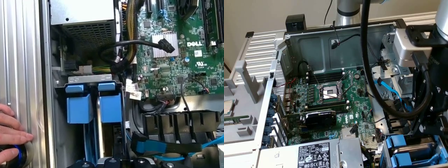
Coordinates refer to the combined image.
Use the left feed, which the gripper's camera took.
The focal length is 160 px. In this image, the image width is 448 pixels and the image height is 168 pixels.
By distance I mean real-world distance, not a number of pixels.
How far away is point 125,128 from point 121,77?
129 mm

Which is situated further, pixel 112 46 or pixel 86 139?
pixel 112 46

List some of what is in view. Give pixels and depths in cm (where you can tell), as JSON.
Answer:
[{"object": "power-supply box", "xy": [82, 5], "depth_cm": 16.1}, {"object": "disk", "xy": [111, 105], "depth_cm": 16.5}, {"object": "blue ring", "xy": [17, 155]}]

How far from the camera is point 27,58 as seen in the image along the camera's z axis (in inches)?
13.45

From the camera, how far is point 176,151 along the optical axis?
13.6cm

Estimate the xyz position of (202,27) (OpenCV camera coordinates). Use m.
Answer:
(0.168, -0.106, 0.303)

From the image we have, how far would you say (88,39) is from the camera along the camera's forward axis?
0.208 m

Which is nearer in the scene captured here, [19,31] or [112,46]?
[112,46]

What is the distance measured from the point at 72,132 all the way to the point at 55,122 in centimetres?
5.2

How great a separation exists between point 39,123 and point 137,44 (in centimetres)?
25.1

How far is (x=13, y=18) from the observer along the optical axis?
0.348 m

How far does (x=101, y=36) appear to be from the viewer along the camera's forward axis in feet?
0.664

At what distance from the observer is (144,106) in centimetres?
30.5

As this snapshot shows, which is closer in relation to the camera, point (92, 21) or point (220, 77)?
point (92, 21)

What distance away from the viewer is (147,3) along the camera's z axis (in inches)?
11.99

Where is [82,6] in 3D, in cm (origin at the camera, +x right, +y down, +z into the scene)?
(-2.9, -7.6, 16.1)

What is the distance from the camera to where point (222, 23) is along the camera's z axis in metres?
0.293

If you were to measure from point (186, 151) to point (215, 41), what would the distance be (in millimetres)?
225
